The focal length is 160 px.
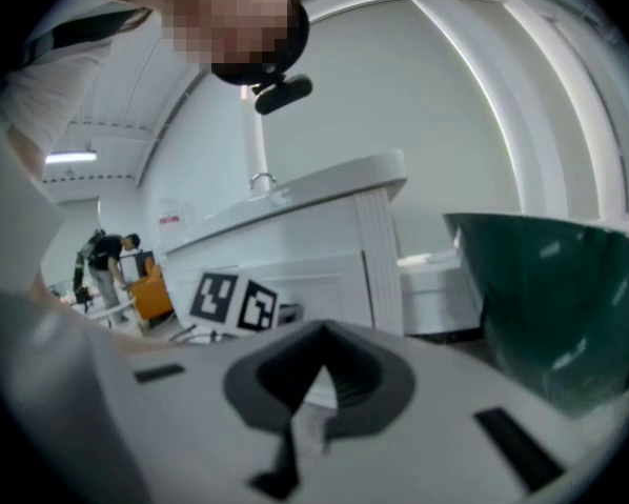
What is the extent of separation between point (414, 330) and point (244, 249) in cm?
81.4

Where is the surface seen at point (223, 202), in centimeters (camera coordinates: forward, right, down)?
(106.7, -67.8, -36.2)

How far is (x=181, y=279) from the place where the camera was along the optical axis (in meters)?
0.588

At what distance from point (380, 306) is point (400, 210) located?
66.8cm

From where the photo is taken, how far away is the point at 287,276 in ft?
1.023

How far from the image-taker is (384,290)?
242mm

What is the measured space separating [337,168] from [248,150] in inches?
38.70

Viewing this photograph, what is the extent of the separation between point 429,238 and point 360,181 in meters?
0.724

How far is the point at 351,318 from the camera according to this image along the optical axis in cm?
27.5

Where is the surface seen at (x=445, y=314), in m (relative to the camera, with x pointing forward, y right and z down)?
(0.571, 0.594, 0.291)

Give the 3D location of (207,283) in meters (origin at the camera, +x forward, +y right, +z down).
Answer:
(0.163, -0.122, 0.037)

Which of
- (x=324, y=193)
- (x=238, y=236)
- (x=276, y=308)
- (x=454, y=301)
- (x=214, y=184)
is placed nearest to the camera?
(x=276, y=308)

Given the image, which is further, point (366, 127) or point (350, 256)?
point (366, 127)

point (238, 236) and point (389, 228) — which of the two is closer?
point (389, 228)

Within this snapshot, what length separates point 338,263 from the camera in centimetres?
26.2

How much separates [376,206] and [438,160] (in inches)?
29.51

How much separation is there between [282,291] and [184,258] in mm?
481

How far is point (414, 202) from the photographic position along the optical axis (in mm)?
699

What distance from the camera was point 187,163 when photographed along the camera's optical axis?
1.254 m

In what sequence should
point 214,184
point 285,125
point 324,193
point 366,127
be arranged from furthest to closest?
point 214,184
point 285,125
point 366,127
point 324,193

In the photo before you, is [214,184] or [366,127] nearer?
[366,127]

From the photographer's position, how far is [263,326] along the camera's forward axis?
17.0 cm

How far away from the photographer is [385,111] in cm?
63.2
